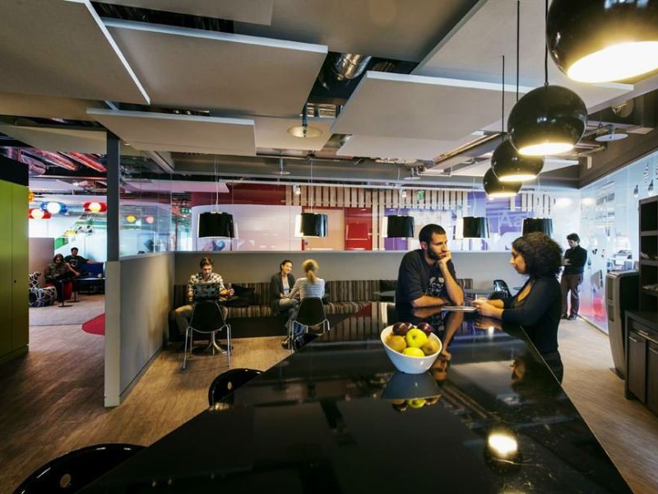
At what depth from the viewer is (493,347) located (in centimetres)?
205

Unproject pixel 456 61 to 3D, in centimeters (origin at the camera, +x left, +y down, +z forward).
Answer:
(-91, -131, 263)

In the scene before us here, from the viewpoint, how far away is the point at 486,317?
291 cm

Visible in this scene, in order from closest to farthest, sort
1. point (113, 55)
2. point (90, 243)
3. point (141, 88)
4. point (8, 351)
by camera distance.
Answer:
point (113, 55)
point (141, 88)
point (8, 351)
point (90, 243)

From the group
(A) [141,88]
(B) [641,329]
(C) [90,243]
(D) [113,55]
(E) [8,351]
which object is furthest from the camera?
(C) [90,243]

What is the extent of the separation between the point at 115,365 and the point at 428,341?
3.42m

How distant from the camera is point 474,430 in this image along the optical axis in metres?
1.14

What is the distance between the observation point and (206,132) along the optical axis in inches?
158

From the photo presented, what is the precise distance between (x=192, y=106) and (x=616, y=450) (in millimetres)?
4538

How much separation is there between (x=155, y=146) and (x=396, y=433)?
453 cm

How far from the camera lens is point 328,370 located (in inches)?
68.4

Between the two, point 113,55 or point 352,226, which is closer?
point 113,55

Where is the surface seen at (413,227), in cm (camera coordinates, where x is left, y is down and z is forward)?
(-165, -38, 729)

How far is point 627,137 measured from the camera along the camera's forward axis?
5.74 meters

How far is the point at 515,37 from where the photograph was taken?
229 centimetres

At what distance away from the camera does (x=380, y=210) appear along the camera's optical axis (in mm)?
10566

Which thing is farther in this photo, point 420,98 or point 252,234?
point 252,234

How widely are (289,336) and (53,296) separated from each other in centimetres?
828

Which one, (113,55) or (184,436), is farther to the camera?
(113,55)

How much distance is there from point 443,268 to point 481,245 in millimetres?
7869

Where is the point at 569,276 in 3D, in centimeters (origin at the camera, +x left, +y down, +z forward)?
(-498, 60, 762)

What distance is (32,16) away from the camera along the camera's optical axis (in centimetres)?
193

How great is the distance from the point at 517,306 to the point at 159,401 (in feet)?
11.5
